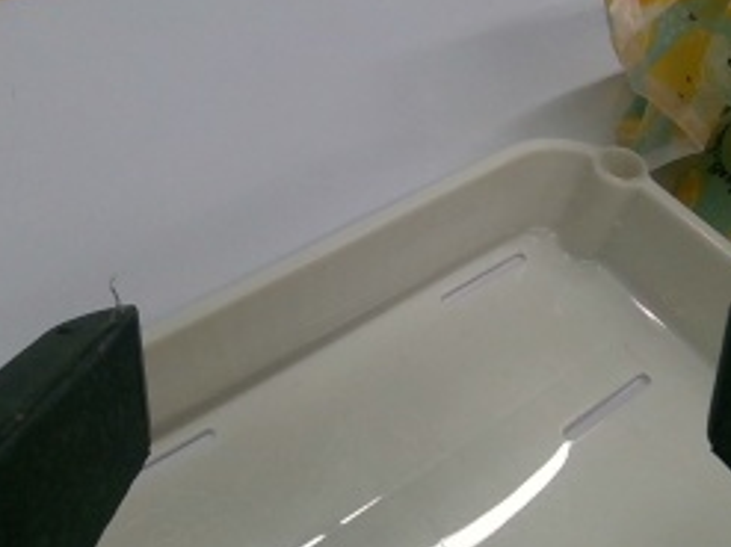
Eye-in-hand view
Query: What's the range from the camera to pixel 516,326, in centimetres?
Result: It's about 20.3 centimetres away.
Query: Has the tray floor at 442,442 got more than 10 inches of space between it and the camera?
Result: no
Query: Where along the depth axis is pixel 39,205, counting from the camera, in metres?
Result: Approximately 0.227 metres.
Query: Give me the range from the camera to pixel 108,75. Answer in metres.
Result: It's about 0.271 metres away.
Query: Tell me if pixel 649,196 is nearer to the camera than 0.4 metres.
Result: yes
